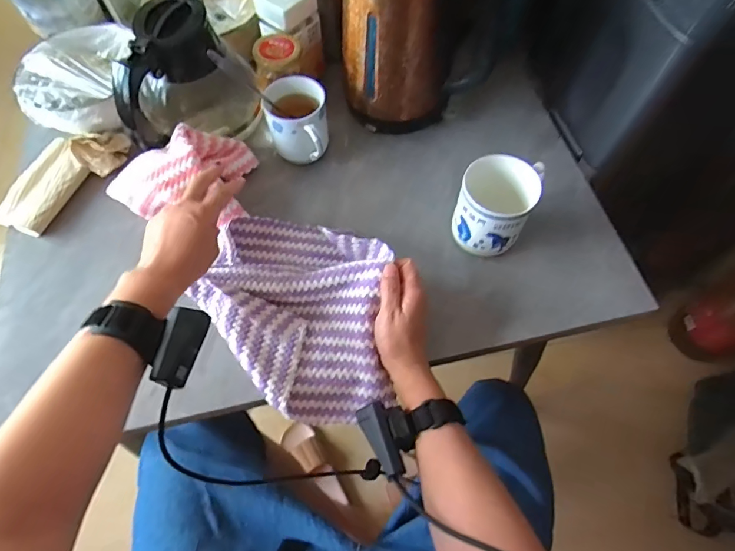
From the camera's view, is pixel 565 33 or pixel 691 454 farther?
pixel 691 454

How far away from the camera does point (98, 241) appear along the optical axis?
56.2cm

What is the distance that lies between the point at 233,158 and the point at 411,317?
0.336m

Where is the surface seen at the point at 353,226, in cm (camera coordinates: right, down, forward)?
(-1.8, -6.5, 57.6)

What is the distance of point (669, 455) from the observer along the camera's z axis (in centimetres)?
96.2

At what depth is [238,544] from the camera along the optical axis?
507mm

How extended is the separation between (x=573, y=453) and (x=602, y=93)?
96.0cm

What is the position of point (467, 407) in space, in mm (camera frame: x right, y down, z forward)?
(144, 190, 625)

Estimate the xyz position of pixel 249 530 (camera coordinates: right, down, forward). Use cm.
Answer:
(-14.2, 30.6, 52.1)

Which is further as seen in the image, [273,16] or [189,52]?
[273,16]

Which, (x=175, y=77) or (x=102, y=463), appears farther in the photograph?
(x=175, y=77)

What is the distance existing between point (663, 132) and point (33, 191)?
98.5 centimetres

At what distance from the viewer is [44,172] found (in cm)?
61.0

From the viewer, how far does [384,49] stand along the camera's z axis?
52.7cm

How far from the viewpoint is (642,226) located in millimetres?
781

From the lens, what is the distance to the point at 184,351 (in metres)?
0.390

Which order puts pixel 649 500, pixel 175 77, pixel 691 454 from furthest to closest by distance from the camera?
pixel 649 500, pixel 691 454, pixel 175 77

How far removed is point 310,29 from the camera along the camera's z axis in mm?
618

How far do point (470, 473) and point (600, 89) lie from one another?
1.626 ft

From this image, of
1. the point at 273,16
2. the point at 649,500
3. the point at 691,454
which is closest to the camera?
the point at 273,16

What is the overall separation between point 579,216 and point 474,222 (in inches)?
6.91

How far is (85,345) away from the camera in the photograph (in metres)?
0.349

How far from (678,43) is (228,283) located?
543 millimetres
